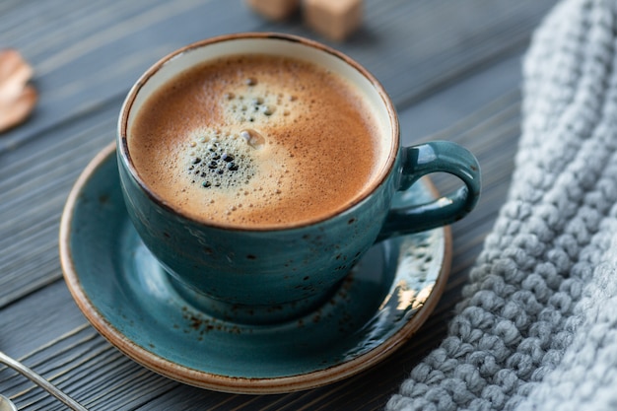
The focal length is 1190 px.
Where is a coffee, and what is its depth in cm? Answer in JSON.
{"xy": [256, 142], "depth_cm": 41.4}
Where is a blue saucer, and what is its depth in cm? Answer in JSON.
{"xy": [229, 345], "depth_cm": 41.0}
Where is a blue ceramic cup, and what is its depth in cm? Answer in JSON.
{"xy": [289, 249], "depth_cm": 38.0}
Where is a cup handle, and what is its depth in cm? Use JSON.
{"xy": [441, 205], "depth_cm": 42.5}
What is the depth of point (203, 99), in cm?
42.8
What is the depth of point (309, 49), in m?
0.437
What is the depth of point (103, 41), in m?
0.541
